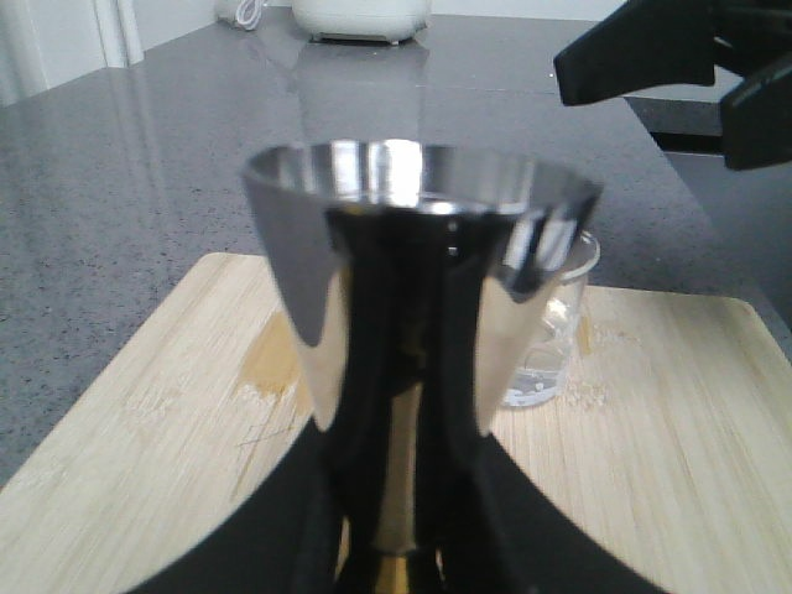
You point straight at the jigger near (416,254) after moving 2 mm right and 53 mm up.
